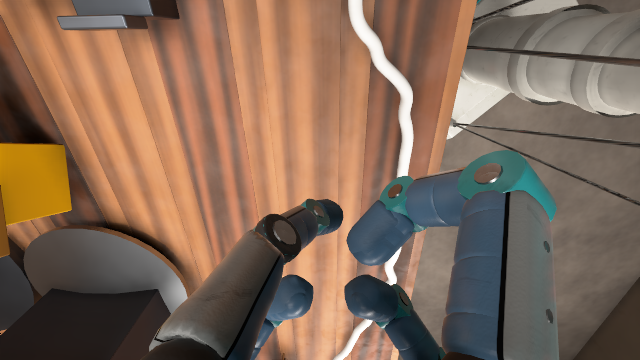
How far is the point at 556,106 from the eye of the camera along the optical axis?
1045 millimetres

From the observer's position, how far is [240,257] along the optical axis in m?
0.063

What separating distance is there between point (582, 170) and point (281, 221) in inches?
63.65

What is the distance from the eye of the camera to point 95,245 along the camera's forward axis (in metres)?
0.389

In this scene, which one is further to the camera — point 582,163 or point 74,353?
point 582,163

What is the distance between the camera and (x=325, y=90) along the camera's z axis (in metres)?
0.306

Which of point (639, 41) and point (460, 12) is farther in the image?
point (639, 41)

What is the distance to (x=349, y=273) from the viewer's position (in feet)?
1.483

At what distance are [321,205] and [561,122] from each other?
1403 mm

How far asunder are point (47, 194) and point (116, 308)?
0.635 ft

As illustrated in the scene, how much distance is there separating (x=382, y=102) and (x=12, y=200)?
1.413 feet

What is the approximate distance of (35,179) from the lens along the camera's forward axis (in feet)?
1.029

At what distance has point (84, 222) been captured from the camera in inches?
16.12

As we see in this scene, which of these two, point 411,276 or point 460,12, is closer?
point 460,12

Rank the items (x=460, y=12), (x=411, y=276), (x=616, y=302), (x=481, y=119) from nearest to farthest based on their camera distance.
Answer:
(x=460, y=12)
(x=411, y=276)
(x=481, y=119)
(x=616, y=302)

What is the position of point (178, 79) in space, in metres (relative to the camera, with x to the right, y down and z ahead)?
(-0.164, -0.116, 0.304)

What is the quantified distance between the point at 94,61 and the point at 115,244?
0.252 m

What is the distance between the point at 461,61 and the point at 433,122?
2.76 inches

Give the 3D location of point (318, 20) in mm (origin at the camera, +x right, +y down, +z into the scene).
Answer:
(-2, -166, 272)

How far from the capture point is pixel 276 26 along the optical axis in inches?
10.86

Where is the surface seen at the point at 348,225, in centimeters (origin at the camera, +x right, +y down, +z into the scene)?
(4.4, 7.0, 40.2)

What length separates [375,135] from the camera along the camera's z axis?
33.0cm

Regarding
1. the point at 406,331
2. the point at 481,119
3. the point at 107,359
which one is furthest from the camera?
the point at 481,119
